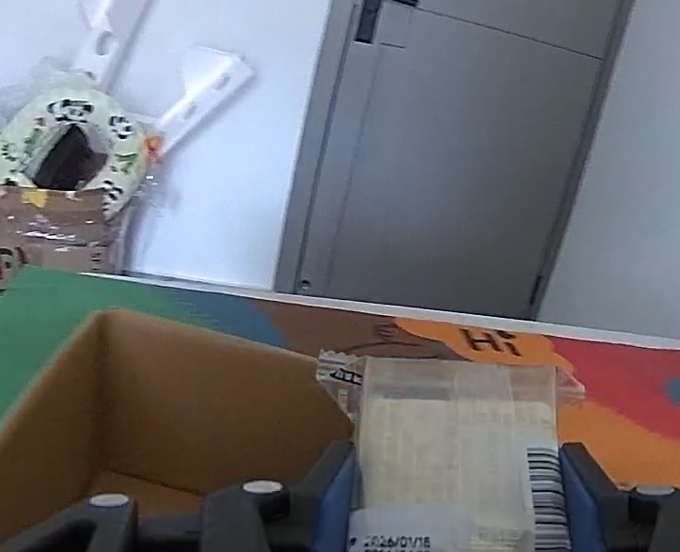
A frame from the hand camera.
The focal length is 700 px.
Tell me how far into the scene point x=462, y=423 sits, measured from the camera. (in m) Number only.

0.14

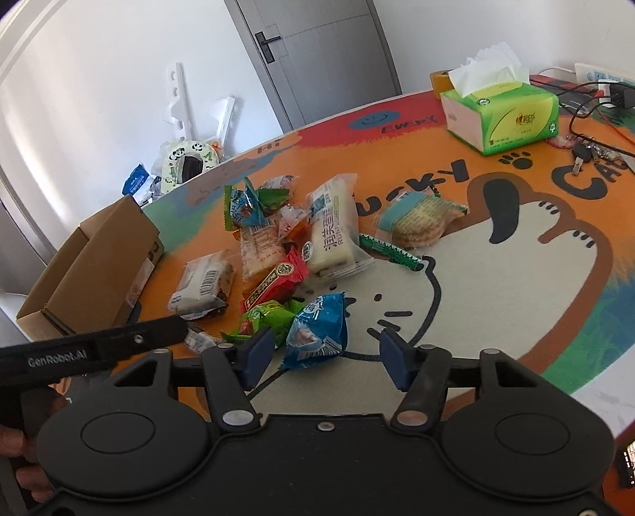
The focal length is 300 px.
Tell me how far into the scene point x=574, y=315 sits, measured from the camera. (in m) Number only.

0.13

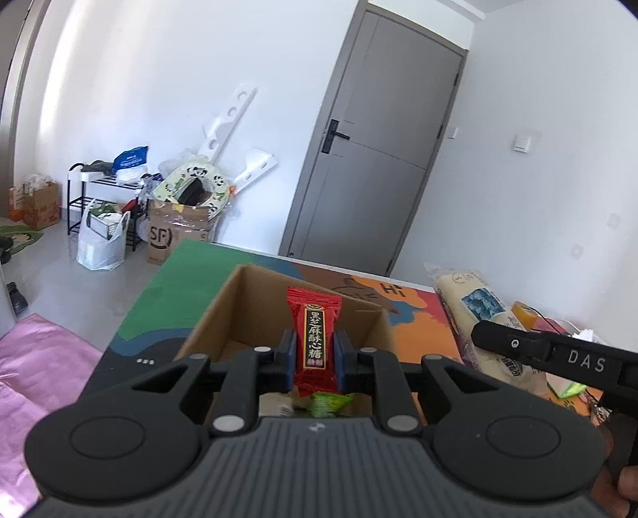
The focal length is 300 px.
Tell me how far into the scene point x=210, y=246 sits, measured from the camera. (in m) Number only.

0.53

